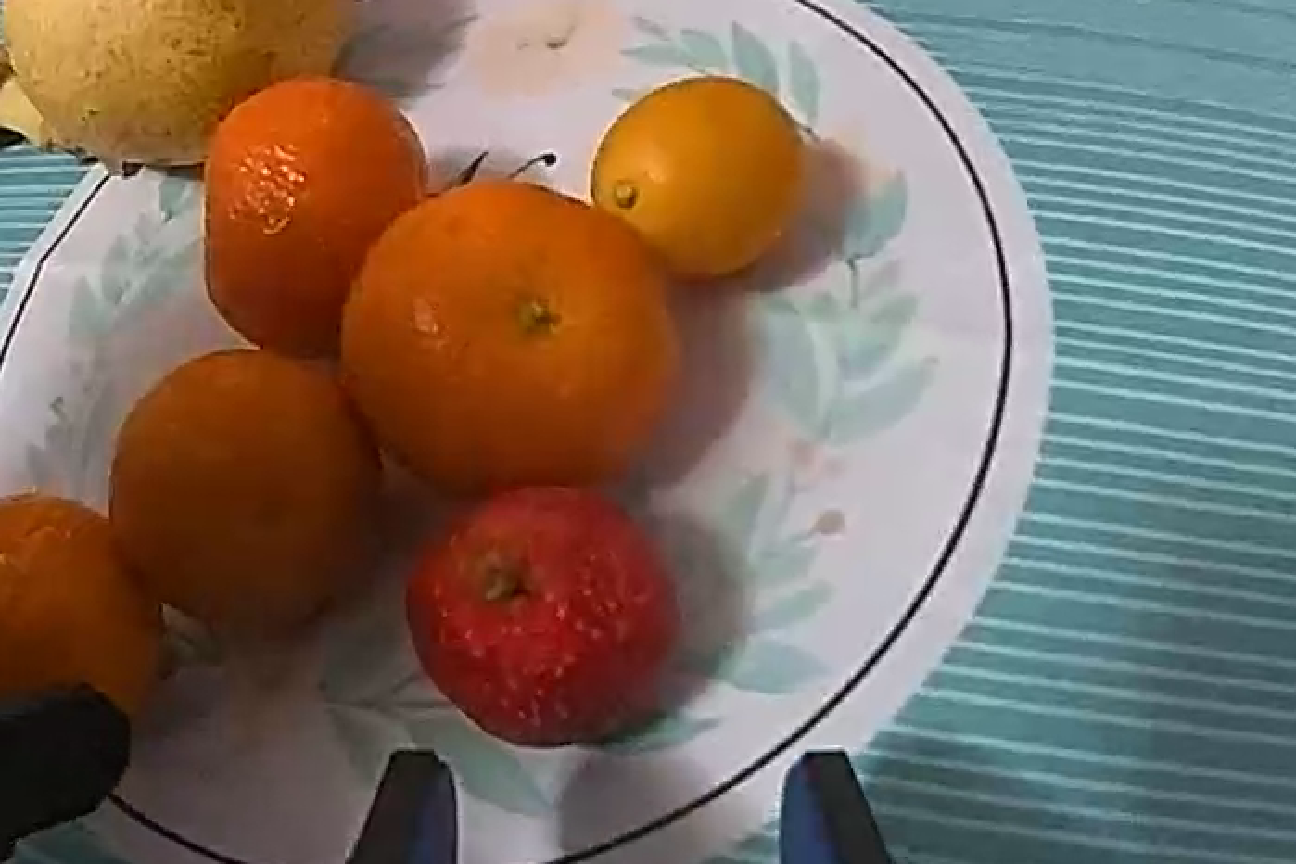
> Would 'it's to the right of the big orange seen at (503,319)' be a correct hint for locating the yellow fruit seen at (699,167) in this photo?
yes
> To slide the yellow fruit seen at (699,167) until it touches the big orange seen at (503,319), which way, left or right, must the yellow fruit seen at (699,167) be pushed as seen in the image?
left
